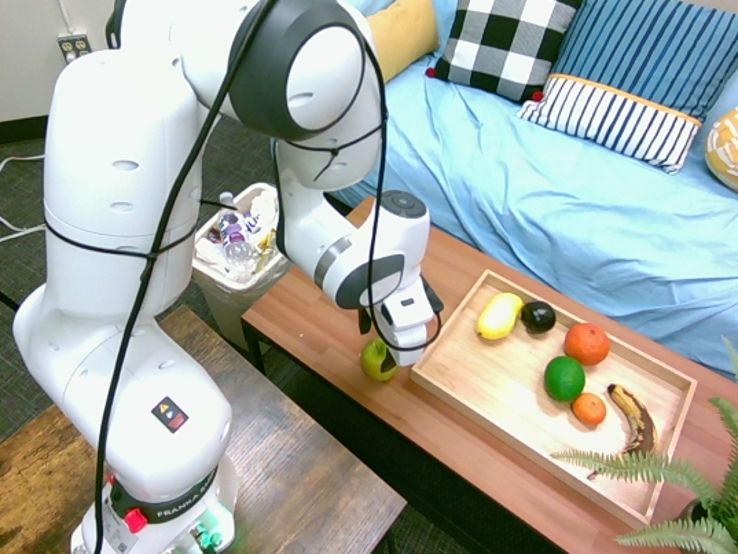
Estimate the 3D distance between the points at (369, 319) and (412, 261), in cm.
23.8
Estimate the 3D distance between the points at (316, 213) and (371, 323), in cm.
31.3
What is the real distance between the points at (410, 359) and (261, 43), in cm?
59.7
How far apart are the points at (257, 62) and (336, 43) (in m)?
0.05
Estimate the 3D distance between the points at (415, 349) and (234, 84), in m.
0.56
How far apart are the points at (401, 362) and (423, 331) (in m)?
0.06
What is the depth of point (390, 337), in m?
0.83
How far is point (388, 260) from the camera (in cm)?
69.8
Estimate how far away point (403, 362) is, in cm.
81.1
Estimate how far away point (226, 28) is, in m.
0.35
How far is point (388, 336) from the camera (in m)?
0.84
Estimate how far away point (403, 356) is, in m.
0.80
